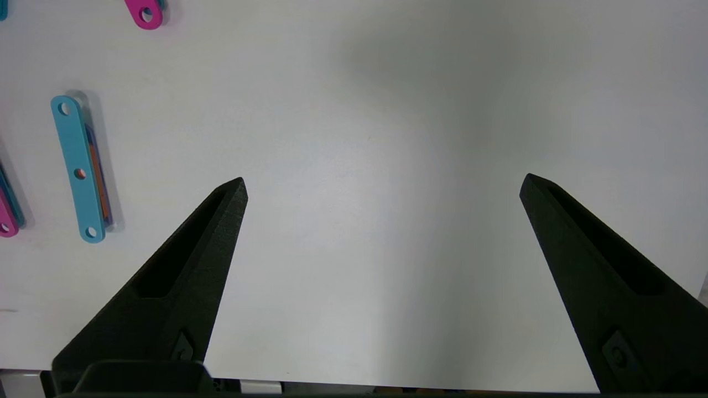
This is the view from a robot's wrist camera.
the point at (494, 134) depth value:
27 cm.
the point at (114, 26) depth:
26 cm.
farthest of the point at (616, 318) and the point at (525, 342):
The point at (525, 342).
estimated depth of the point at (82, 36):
26 cm.
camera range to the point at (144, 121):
28 cm.
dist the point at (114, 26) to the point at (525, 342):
42 cm.
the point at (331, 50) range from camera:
26 cm.
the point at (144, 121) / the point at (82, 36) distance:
7 cm.
